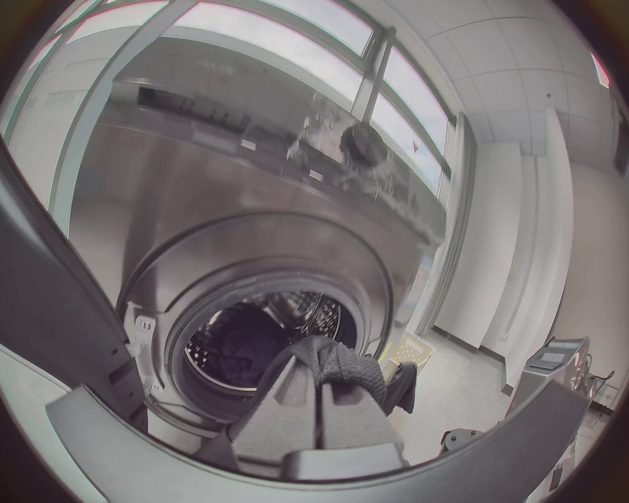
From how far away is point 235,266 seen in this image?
16.7 centimetres

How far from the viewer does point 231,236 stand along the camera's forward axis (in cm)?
15.7

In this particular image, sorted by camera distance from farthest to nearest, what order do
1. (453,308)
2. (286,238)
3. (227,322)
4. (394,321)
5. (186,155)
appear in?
(453,308)
(227,322)
(394,321)
(286,238)
(186,155)

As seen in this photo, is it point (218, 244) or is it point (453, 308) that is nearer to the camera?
point (218, 244)

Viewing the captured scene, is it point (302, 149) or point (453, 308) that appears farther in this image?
point (453, 308)

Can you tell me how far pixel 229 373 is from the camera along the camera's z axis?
32.3cm

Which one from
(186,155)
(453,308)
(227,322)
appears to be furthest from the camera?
(453,308)

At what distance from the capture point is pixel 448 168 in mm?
1588

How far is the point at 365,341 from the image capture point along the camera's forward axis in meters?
0.300

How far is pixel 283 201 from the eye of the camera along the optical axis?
0.165 metres

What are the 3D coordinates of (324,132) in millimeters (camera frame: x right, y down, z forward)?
(12, -126, 159)

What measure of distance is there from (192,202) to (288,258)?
113mm

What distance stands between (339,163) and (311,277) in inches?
5.34

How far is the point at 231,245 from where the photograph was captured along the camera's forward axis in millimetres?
160

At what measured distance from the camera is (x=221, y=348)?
0.369 metres

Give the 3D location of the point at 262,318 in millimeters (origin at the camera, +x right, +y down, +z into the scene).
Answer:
(-160, 209, 498)

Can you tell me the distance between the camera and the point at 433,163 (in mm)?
1571

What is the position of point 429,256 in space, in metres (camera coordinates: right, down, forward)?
(0.250, 0.012, 0.324)

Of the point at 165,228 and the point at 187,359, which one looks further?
the point at 187,359

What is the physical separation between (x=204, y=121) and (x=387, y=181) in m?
0.221

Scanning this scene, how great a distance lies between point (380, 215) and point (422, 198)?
119 mm

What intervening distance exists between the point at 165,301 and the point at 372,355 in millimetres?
380

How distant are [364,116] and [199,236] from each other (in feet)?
3.964
